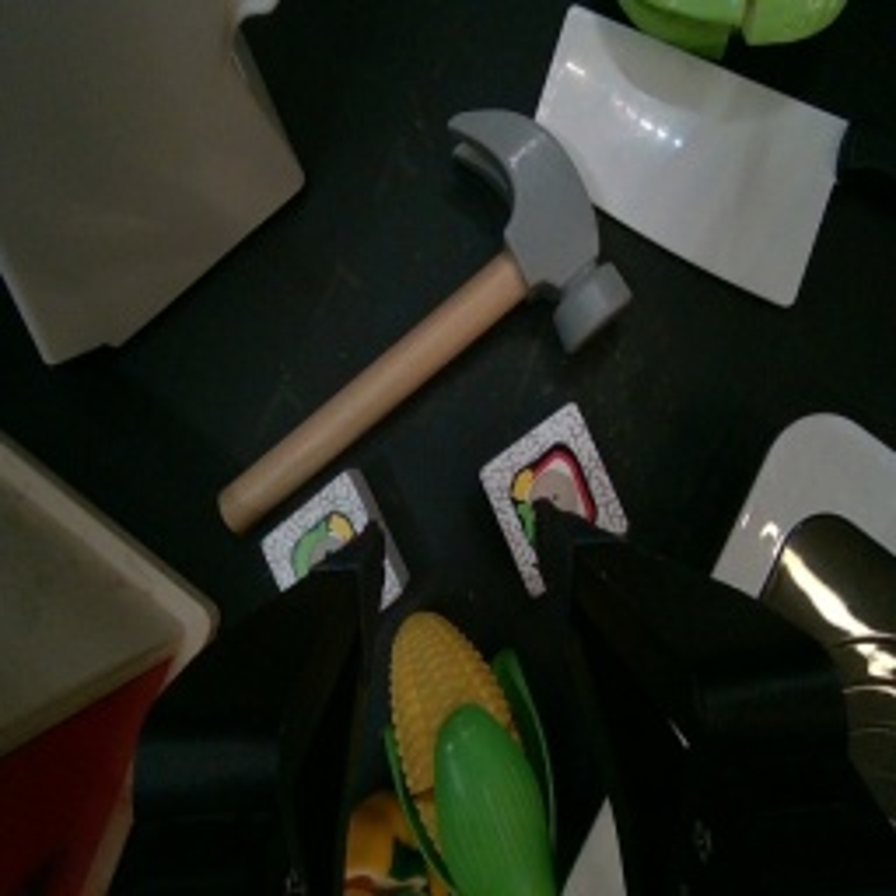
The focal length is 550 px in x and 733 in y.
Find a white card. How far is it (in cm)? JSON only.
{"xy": [684, 141], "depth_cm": 19.8}
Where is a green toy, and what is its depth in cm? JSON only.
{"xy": [491, 813], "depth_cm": 16.4}
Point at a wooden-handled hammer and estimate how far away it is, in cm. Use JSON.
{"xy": [491, 299], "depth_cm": 19.5}
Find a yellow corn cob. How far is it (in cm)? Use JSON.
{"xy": [439, 694], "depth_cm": 17.6}
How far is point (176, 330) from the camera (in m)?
0.224
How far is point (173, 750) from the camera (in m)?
0.069
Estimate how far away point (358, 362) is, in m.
0.215
